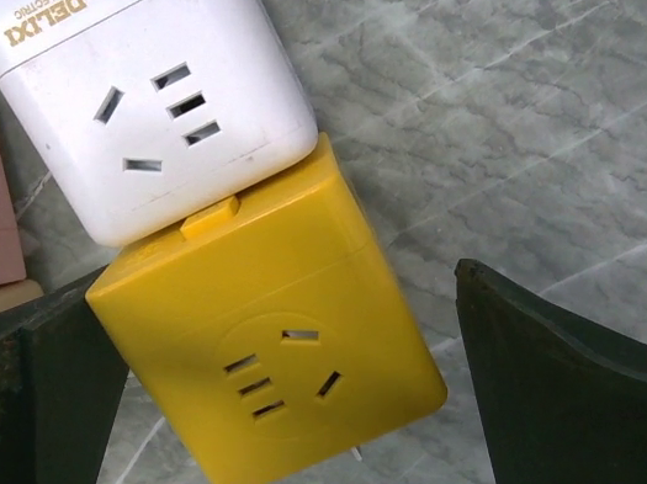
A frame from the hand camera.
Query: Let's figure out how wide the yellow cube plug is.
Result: 5.8 cm wide.
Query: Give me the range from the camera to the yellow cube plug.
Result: I'd say 11.0 cm.
